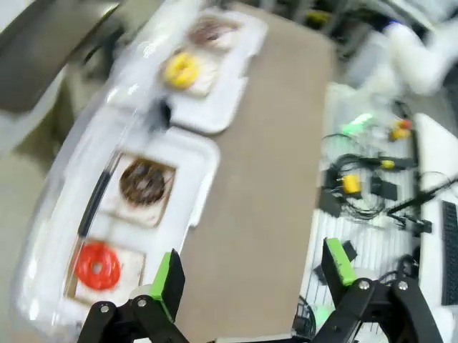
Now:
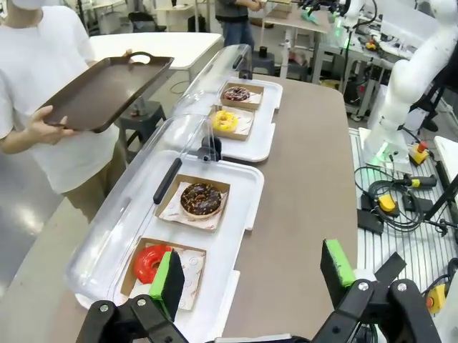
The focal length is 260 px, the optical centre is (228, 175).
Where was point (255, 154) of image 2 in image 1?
[213, 121]
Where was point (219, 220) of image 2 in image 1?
[161, 211]
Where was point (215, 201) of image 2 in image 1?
[158, 187]
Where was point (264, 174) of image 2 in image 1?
[220, 148]
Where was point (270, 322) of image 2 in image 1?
[209, 324]
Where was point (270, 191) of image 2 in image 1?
[224, 173]
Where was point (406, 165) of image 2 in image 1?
[382, 140]
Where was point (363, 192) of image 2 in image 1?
[329, 165]
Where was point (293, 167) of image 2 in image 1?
[255, 141]
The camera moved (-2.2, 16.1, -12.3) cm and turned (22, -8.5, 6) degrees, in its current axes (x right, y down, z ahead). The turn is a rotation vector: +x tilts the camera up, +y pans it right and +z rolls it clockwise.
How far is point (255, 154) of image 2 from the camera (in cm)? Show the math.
Same point in image 1: (213, 121)
Lens distortion: small
Without the rotation = (213, 121) rotated by (-22, 8.5, -6) degrees = (252, 222)
Shift in y = 222 - 154 = 68 px
Pixels from centre = 222 - 175 = 47 px
Depth = (focal length * move down - pixels from centre * move ahead) / shift = (260 * 16.1 - 47 * (-12.3)) / 68 = (4186 - (-578.1)) / 68 = 4764.1 / 68 = 70.1 cm
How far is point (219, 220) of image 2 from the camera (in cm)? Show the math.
Same point in image 1: (161, 211)
Lens distortion: small
Without the rotation = (161, 211) rotated by (-22, 8.5, -6) degrees = (205, 328)
Shift in y = 328 - 220 = 108 px
Pixels from centre = 328 - 175 = 153 px
Depth = (focal length * move down - pixels from centre * move ahead) / shift = (260 * 16.1 - 153 * (-12.3)) / 108 = (4186 - (-1881.9)) / 108 = 6067.9 / 108 = 56.2 cm
